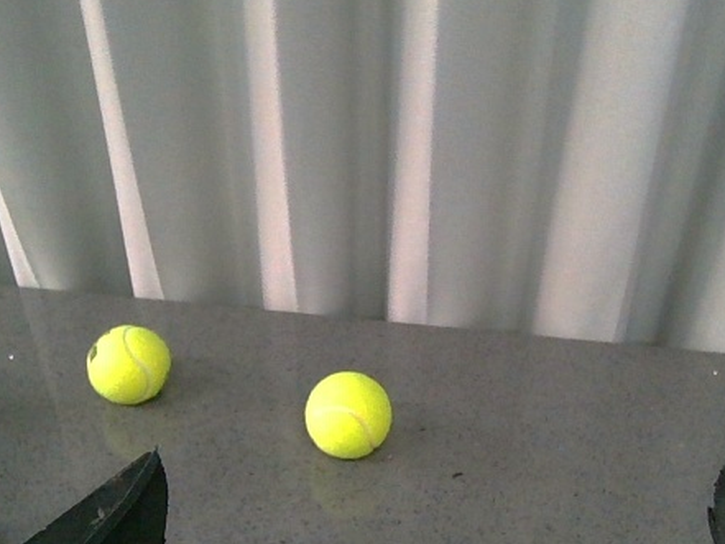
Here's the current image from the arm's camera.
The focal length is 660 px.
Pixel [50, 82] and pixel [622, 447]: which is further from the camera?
pixel [50, 82]
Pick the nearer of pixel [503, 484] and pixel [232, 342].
pixel [503, 484]
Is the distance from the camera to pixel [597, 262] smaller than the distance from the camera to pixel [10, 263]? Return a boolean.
True
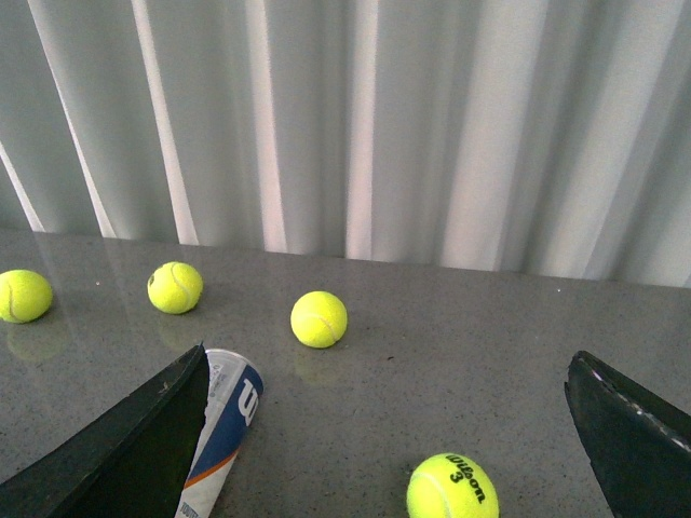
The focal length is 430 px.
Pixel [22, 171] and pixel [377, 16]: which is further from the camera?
pixel [22, 171]
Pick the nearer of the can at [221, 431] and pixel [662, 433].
pixel [662, 433]
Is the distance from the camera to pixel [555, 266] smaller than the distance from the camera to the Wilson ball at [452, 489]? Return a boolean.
False
